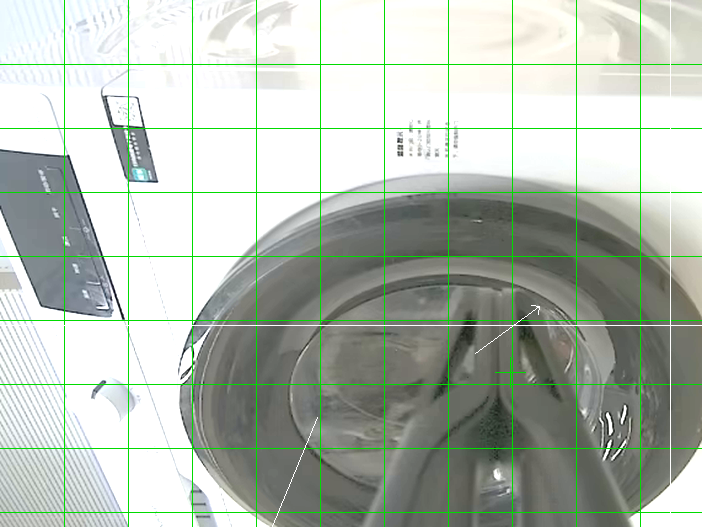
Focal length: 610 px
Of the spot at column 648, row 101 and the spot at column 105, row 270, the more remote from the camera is the spot at column 105, row 270.
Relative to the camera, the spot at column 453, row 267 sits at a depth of 0.441 m.
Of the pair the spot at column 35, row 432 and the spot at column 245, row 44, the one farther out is the spot at column 35, row 432.
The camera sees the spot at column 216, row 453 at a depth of 0.573 m.
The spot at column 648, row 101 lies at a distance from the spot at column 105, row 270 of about 0.437 m.
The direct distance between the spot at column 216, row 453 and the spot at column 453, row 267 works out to 0.278 m.
